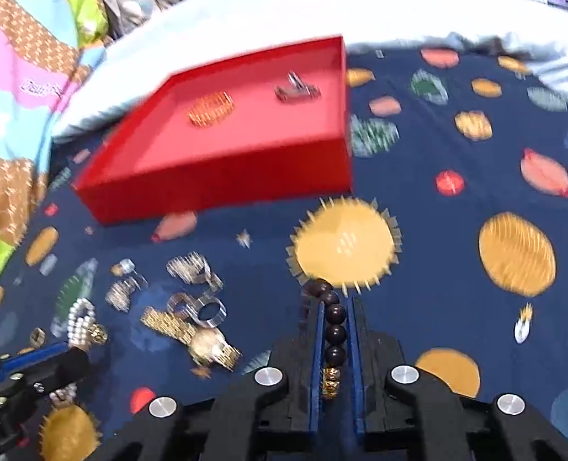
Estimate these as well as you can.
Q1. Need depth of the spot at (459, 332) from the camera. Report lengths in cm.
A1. 15.2 centimeters.

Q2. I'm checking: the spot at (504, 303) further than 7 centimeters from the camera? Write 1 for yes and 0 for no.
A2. 1

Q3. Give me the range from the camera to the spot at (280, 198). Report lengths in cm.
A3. 24.8 centimeters.

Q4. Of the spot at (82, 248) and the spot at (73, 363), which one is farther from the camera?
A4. The spot at (82, 248).

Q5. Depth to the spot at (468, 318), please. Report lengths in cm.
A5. 15.5 centimeters.

